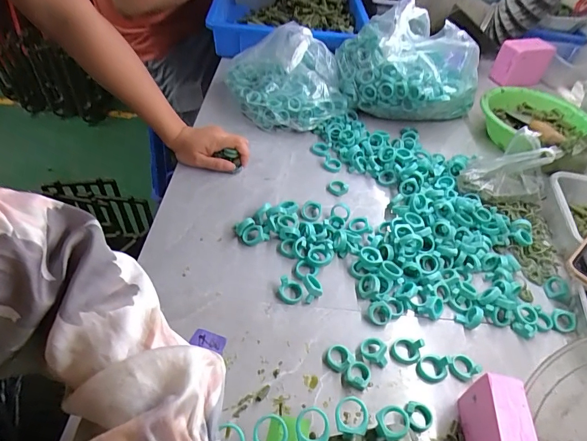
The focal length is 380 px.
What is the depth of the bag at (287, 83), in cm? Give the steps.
Edges: (264, 38), (316, 127)
Actual size ~ 18.7 cm
Apparent size = sqrt((316 - 264)**2 + (127 - 38)**2) = 103 px
Distance from the camera = focal length * actual size / apparent size = 380 * 18.7 / 103 = 69.0 cm
